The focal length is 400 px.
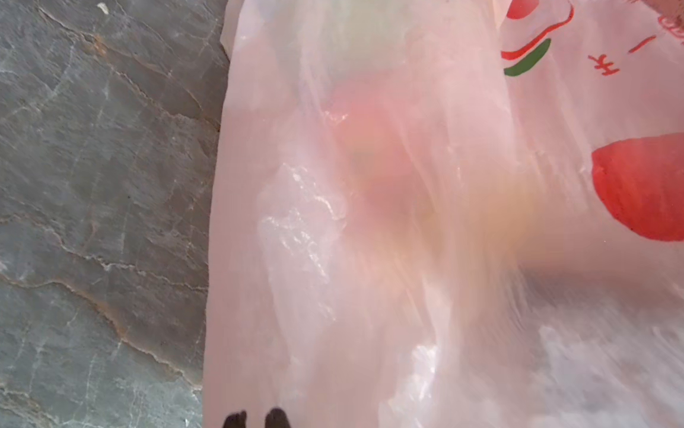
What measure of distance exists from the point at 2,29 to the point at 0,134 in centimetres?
4.4

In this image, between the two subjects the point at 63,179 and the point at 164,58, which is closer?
the point at 63,179

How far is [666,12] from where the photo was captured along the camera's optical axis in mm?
557

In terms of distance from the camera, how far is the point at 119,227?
0.549 ft

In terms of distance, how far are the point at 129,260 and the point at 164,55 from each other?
0.099 m

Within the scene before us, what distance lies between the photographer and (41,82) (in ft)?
0.499

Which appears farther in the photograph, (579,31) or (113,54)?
(579,31)

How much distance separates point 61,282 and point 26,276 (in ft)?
0.045

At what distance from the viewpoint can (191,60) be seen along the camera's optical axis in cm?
20.0

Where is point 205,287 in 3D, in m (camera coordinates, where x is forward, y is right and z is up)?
(0.190, -0.068, -0.034)

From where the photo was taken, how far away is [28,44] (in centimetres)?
15.0

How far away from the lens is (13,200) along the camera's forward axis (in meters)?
0.141

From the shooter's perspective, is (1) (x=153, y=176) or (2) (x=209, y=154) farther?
(2) (x=209, y=154)

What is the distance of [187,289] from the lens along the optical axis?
7.28 inches

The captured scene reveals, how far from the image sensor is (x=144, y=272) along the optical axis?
17.2cm

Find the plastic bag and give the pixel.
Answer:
(400,251)

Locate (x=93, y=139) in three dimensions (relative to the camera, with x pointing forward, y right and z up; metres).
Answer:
(0.164, -0.114, 0.032)

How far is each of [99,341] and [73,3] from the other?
0.480ft
